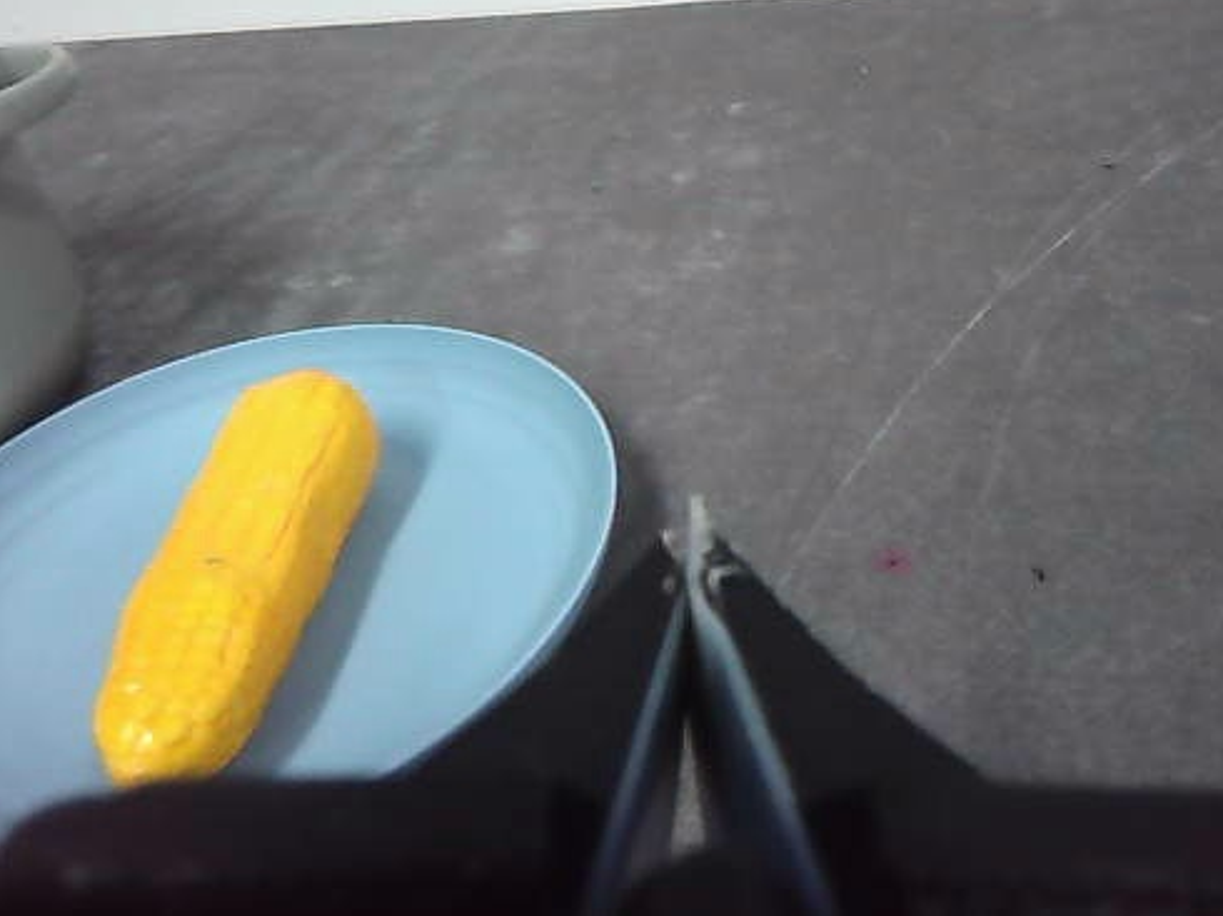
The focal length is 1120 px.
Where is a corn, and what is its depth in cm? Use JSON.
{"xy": [225, 597], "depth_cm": 25.8}
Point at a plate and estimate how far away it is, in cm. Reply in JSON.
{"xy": [475, 547], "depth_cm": 31.3}
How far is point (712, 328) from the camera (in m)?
0.405
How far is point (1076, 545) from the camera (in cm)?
29.6
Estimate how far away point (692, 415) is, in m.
0.362
